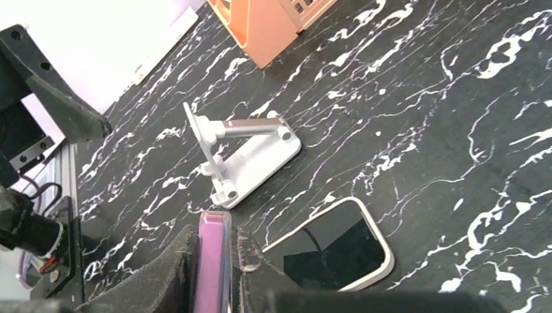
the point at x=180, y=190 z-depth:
0.517 meters
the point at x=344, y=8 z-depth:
0.516 meters
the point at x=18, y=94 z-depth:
0.310 meters
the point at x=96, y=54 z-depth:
0.794 meters
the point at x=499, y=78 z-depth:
0.345 meters
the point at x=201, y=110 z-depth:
0.588 meters
